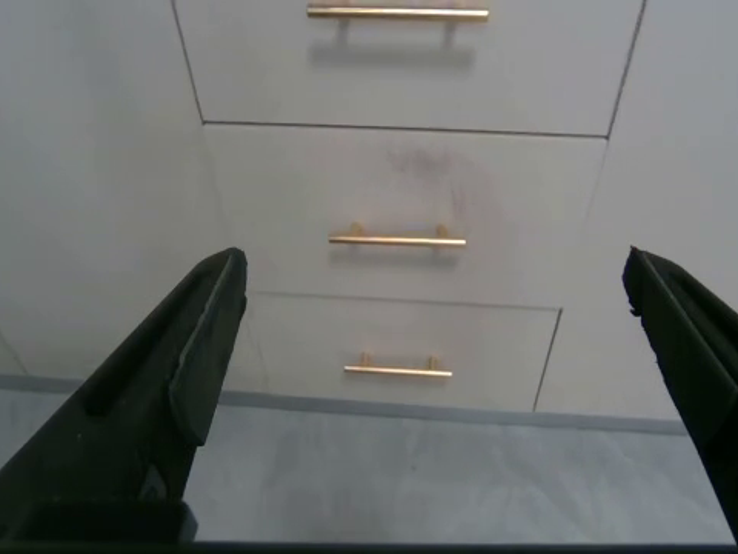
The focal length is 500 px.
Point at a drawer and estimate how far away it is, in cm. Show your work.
Position in the image: (518, 71)
Endpoints: (192, 67), (623, 67)
Size in pixels = 623 − 192 = 431 px
Real size ≈ 38.1 cm
Depth = focal length × real size ÷ size in pixels = 500 × 38.1 ÷ 431 = 44.2 cm
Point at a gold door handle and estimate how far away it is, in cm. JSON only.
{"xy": [365, 368], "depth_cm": 65.9}
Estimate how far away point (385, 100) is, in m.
0.459
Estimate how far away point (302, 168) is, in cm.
50.7
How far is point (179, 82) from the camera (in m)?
0.468
